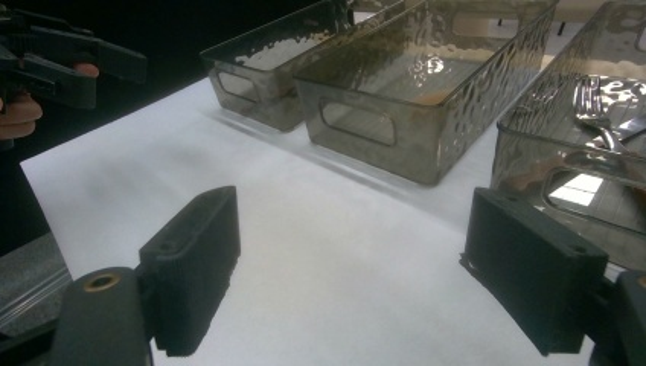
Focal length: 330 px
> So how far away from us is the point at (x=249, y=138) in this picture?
Estimated at 39.3 cm.
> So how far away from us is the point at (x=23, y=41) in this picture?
Estimated at 25.5 cm.
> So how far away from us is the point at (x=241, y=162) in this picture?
Estimated at 35.6 cm.
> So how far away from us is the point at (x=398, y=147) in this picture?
Estimated at 27.0 cm.
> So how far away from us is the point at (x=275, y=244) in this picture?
Estimated at 26.0 cm.
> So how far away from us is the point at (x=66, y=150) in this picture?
Estimated at 45.1 cm.
